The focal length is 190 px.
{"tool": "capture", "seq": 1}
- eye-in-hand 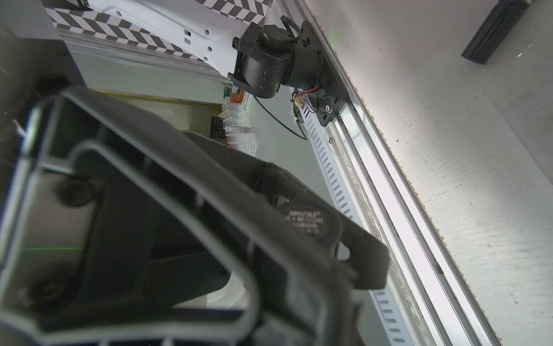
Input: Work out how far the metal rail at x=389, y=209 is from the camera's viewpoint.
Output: Close to 257 mm.
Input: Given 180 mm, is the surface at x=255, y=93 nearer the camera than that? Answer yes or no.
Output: no
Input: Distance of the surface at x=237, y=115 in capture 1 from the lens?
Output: Depth: 696 mm.
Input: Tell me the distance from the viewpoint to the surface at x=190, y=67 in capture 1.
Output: The camera is 523 mm from the surface at x=190, y=67 in capture 1.
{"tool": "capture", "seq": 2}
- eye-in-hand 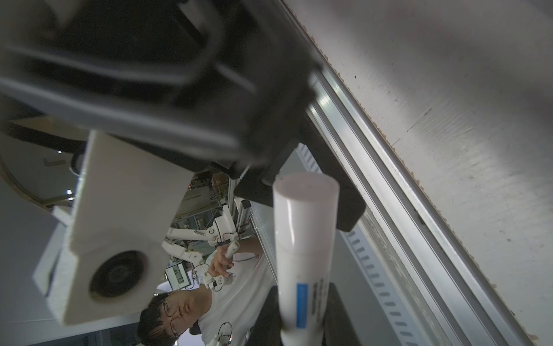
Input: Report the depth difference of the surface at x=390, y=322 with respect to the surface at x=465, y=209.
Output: The surface at x=390, y=322 is farther by 88 mm.
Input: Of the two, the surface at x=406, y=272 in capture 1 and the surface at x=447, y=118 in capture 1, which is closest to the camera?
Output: The surface at x=447, y=118 in capture 1 is closer to the camera.
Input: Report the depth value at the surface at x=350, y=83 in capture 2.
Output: Somewhere near 208 mm.
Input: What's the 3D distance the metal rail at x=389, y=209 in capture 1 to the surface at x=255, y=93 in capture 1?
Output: I get 254 mm.
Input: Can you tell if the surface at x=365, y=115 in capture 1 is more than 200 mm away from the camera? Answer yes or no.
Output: yes
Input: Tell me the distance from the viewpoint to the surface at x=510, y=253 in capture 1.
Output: Looks like 165 mm.
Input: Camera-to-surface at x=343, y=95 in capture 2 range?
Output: It's roughly 218 mm from the lens.
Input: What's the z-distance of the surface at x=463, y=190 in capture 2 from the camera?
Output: 148 mm.
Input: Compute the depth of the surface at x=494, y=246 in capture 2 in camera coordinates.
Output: Around 140 mm.
